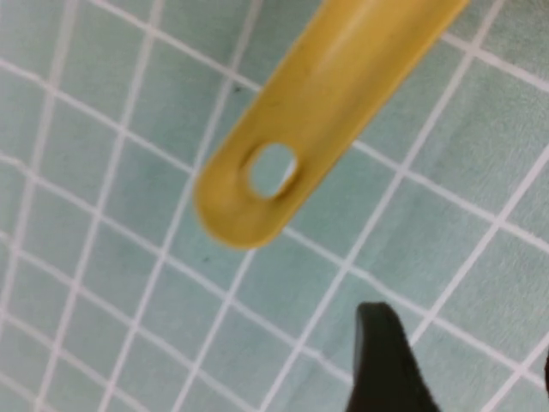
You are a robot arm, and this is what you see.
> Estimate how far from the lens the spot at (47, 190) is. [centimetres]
Looks like 29.6 centimetres.
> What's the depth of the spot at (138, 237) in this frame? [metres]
It's 0.283 metres away.
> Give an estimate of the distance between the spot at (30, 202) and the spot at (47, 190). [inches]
They're about 0.6 inches apart.
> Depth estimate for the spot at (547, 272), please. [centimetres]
About 21.8 centimetres from the camera.
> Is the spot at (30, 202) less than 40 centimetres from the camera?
yes
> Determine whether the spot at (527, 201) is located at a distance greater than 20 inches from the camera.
no
